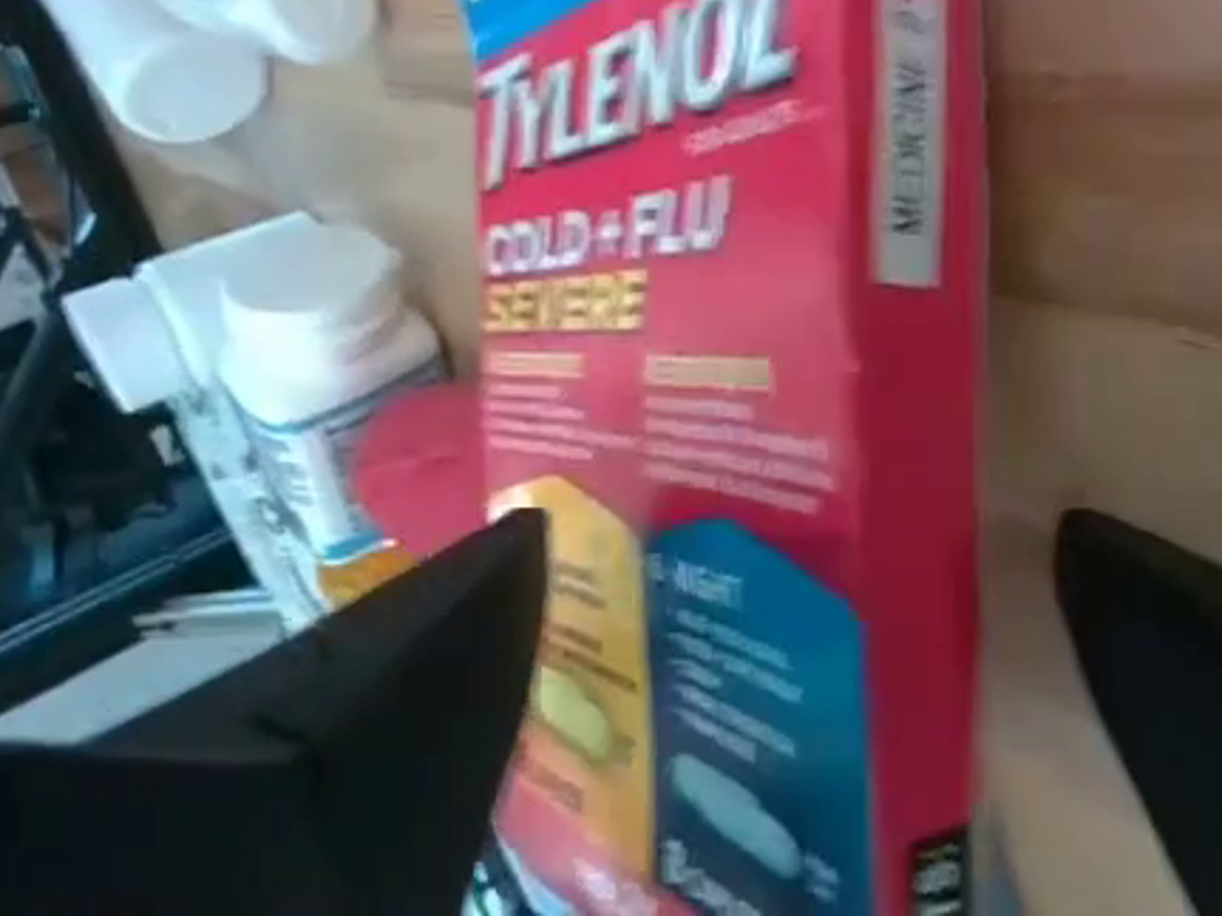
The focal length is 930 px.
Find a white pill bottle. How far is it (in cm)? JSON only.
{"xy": [333, 347], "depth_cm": 21.8}
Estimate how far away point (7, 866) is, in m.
0.036
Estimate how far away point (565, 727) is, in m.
0.123
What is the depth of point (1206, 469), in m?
0.093
